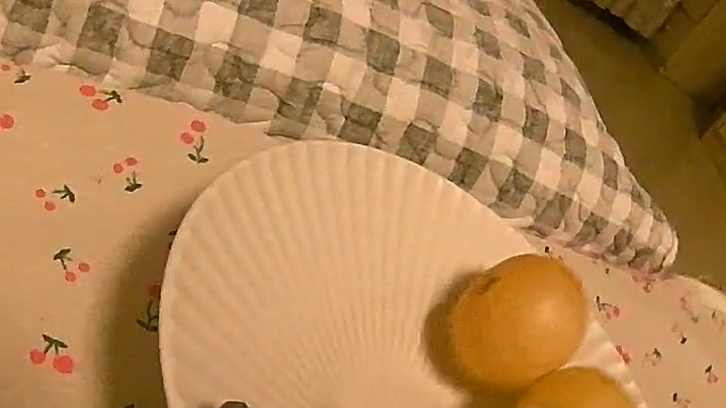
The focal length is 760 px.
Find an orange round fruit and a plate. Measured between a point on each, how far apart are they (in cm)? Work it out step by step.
Orange round fruit: at (519, 319), depth: about 24.9 cm
Plate: at (311, 269), depth: about 24.6 cm
Gap in the image plane: about 7.1 cm
Depth gap = 24.9 - 24.6 = 0.3 cm
Straight-line distance = sqrt(gap in the image plane^2 + depth gap^2) = sqrt(7.1^2 + 0.3^2) = 7.1 cm
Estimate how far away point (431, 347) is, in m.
0.28
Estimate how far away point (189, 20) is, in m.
0.29
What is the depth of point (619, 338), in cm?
38.2
